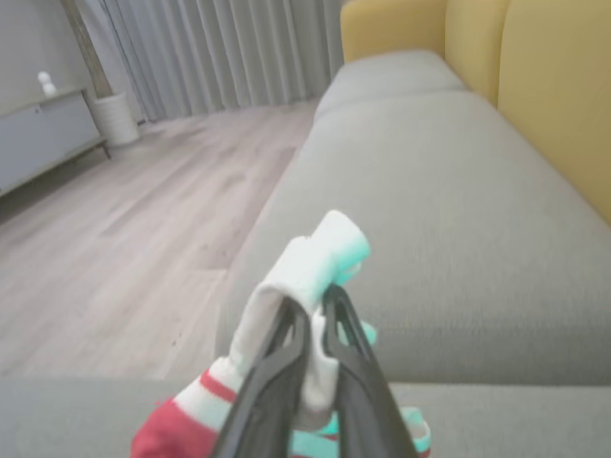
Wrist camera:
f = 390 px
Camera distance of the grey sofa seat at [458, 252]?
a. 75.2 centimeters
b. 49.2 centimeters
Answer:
b. 49.2 centimeters
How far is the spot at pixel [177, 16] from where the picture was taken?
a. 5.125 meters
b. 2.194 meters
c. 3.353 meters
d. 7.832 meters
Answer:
c. 3.353 meters
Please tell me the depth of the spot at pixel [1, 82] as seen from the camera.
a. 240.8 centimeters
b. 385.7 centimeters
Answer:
a. 240.8 centimeters
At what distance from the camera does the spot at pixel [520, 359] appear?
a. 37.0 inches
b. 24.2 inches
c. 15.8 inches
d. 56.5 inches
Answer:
c. 15.8 inches
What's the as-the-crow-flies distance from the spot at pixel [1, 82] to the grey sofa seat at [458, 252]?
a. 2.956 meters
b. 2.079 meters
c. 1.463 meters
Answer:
a. 2.956 meters
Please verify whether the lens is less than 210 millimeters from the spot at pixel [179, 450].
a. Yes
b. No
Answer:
a. Yes
